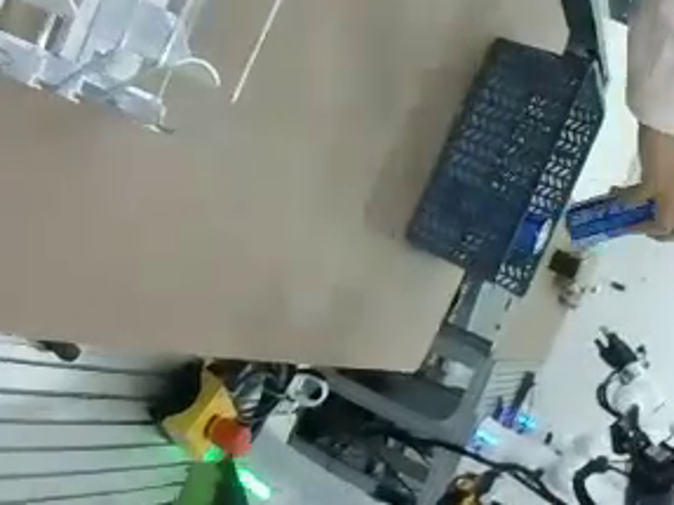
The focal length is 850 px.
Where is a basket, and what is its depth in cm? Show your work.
Position in the image: (520, 139)
Opposite edges: (464, 268), (557, 55)
Span in pixels = √((557 − 464)² + (268 − 55)²) = 232 px
Real span ≈ 27.0 cm
Depth = focal length × real span ÷ span in pixels = 850 × 27.0 ÷ 232 = 98.9 cm
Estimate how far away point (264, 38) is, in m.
0.591
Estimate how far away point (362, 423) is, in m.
3.068
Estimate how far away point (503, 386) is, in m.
2.961
